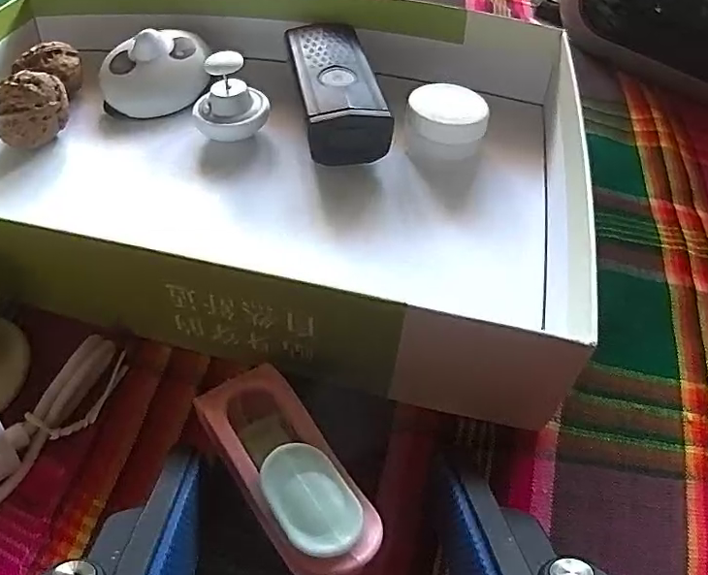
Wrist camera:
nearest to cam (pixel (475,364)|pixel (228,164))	Pixel (475,364)
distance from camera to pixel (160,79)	20.2 centimeters
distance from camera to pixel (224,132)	18.8 centimeters
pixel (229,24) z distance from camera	22.5 centimeters
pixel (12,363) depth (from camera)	13.5 centimeters
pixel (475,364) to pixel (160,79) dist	15.7 centimeters
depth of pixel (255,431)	11.6 centimeters
